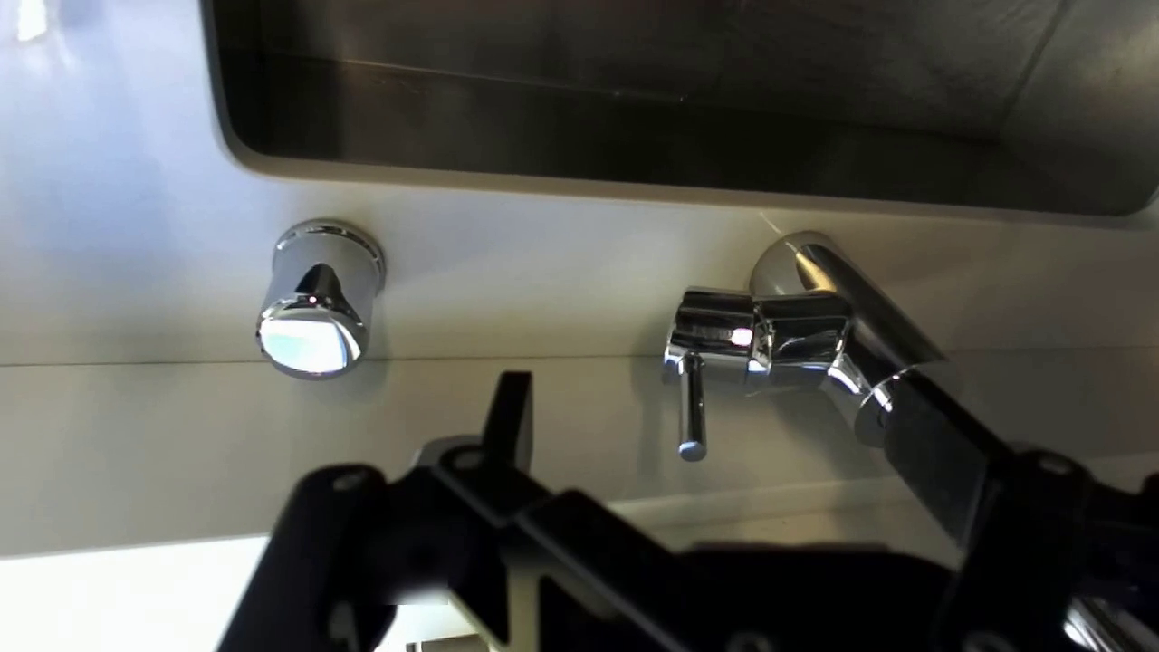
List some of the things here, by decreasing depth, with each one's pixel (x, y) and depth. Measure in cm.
- stainless steel sink: [1045, 105]; 53.2 cm
- chrome faucet: [808, 318]; 30.1 cm
- chrome cylindrical knob: [711, 335]; 29.4 cm
- chrome cylindrical knob: [314, 319]; 24.9 cm

